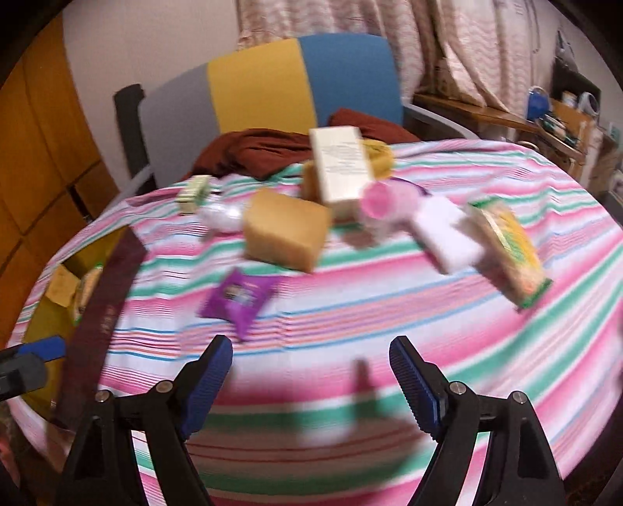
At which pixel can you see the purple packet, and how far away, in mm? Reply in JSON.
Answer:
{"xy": [238, 298], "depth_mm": 163}

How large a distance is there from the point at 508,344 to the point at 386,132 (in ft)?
1.886

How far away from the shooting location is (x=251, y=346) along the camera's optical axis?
170mm

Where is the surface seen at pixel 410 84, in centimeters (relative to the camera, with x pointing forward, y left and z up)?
(80.6, -47.8, 89.5)

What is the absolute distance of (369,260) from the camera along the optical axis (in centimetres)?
21.3

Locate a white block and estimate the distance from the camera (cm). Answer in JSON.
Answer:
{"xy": [448, 234], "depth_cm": 19.5}

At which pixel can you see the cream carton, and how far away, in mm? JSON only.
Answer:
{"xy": [343, 167], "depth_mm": 218}

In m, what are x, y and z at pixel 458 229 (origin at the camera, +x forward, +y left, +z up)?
(0.194, -0.142, 0.041)

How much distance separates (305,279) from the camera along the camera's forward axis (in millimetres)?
207

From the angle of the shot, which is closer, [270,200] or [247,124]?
[270,200]

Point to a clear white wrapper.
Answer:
(222, 214)

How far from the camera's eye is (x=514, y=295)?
15.6 centimetres

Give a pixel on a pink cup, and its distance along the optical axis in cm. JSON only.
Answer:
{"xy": [380, 201], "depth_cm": 18.2}

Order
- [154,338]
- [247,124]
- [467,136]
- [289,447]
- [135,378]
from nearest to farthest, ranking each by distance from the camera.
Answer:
1. [289,447]
2. [135,378]
3. [154,338]
4. [467,136]
5. [247,124]

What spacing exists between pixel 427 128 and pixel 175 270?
4.234 feet

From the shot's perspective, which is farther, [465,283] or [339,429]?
[465,283]

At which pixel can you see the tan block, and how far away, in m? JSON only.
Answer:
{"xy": [286, 234], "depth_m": 0.191}

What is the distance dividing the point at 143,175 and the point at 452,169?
1.082 meters

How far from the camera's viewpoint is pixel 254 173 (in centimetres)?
35.2

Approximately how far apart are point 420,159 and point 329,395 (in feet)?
1.252

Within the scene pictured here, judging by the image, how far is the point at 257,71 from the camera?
65.7cm

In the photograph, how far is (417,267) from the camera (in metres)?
0.198

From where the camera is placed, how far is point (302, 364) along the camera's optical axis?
6.09 inches
